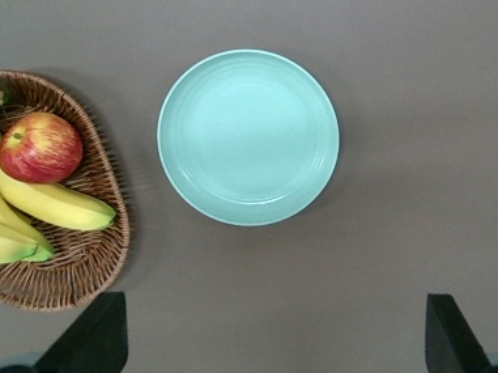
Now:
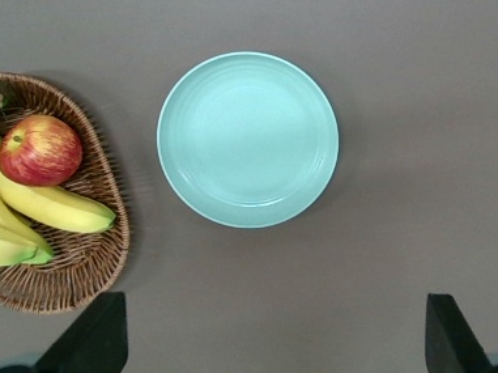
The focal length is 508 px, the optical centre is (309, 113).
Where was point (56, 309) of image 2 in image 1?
[57, 307]
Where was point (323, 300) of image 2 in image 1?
[323, 298]
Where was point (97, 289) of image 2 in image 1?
[97, 287]
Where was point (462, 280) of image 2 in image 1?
[461, 280]
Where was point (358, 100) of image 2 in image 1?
[359, 98]
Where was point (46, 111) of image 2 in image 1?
[46, 109]
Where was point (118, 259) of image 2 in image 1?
[118, 257]
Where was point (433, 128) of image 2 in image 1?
[433, 127]
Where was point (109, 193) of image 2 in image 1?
[109, 190]
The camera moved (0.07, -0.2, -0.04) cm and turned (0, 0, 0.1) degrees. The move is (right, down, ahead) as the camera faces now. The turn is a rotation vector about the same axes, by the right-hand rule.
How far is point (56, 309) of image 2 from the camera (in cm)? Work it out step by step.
In image 1: (57, 307)
Lens distortion: small
Without the rotation = (57, 307) rotated by (0, 0, -0.1) degrees = (57, 307)
Disparity in y = 307 - 309 = -2 px, too small to triangulate
Estimated depth ~ 57.8 cm
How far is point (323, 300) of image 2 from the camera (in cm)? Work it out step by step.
In image 1: (323, 298)
Lens distortion: small
Without the rotation = (323, 298) rotated by (0, 0, -0.1) degrees = (323, 298)
Disparity in y = 298 - 300 = -2 px, too small to triangulate
Estimated depth ~ 61.6 cm
